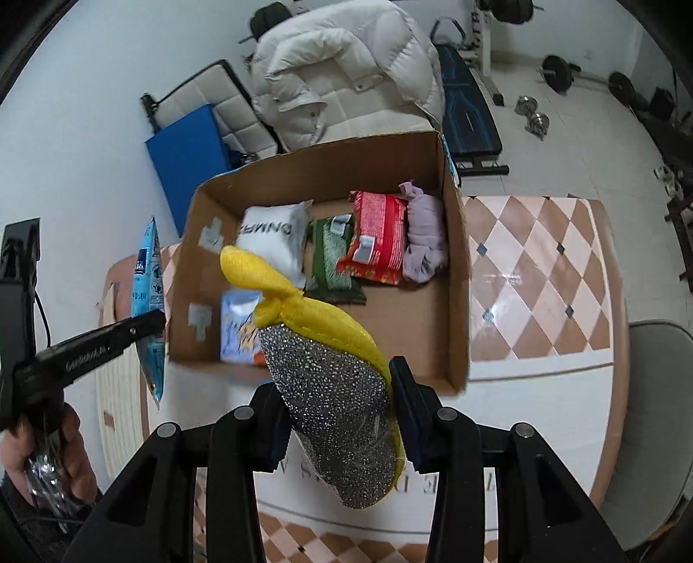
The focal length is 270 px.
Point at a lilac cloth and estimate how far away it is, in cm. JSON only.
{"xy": [425, 238], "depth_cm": 26.6}
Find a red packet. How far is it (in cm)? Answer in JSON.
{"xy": [377, 236], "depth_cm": 27.6}
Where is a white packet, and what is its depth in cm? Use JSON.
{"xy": [273, 236], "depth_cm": 30.7}
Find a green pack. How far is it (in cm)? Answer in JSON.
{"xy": [334, 260], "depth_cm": 29.3}
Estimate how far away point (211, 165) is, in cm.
73.3
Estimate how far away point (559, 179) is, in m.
0.873
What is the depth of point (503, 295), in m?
0.275
